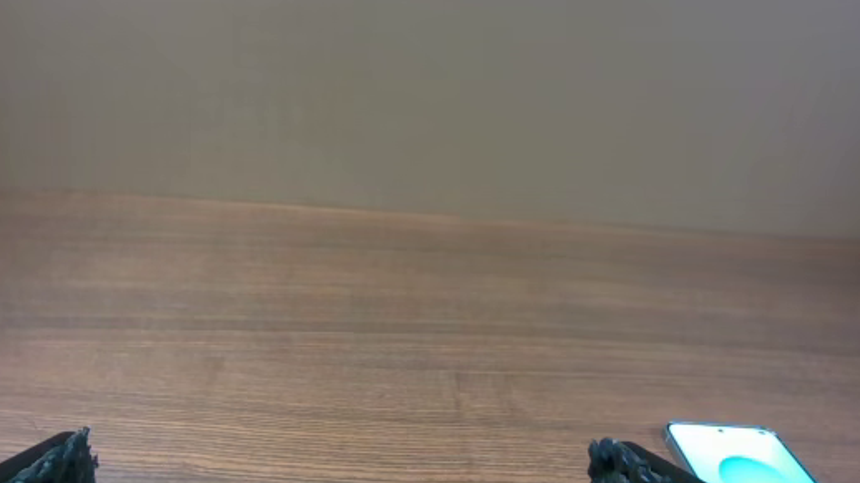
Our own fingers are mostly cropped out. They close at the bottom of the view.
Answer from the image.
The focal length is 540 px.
how far is the phone @ (739, 457) off the gripper centerline, left or right (mm)?
right by 233 millimetres

What is the projected distance from the fingertips to the phone @ (739, 457) along the approach direction (mm)?
170 millimetres

